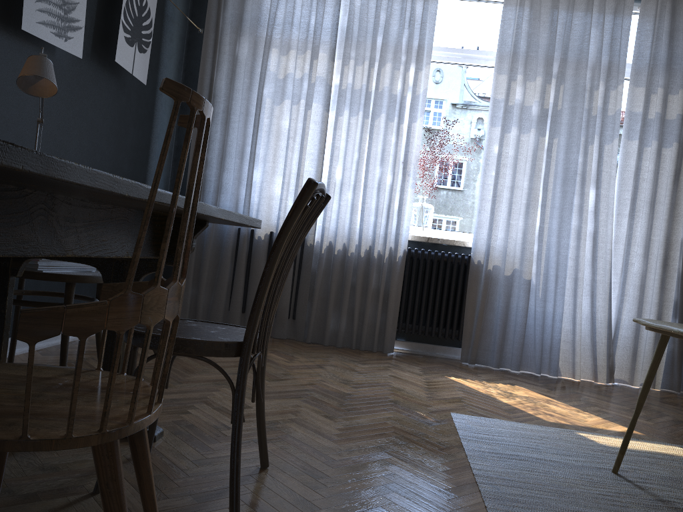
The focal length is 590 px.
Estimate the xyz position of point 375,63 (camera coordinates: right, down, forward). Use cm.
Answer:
(24, -139, 407)

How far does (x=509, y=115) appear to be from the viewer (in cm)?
395

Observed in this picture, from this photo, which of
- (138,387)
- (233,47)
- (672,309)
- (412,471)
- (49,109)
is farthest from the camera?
(233,47)

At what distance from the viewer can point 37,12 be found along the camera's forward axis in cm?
250

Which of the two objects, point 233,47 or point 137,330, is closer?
point 137,330

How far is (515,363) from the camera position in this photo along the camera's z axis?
12.9 feet

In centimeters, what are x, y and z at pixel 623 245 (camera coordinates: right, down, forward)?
(188, -13, 394)

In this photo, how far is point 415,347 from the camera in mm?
4220

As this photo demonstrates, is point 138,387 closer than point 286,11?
Yes

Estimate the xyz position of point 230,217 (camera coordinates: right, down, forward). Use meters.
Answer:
(-0.30, -0.13, 1.62)

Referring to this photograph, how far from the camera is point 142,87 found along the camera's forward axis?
3759 mm

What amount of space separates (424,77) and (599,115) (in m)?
1.19

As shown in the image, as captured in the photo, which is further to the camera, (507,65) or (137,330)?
(507,65)

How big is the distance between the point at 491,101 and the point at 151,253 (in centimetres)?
297

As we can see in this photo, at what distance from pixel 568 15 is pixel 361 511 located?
11.9 ft

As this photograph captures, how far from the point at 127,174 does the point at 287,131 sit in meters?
1.13

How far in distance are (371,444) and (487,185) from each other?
95.8 inches

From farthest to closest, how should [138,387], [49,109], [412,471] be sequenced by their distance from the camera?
[49,109] > [412,471] > [138,387]

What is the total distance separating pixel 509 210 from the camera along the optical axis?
3.98m

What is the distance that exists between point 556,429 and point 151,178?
118 inches

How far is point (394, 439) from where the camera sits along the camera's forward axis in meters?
2.14

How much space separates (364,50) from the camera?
4.05 m

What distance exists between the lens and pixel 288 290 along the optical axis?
4.10m
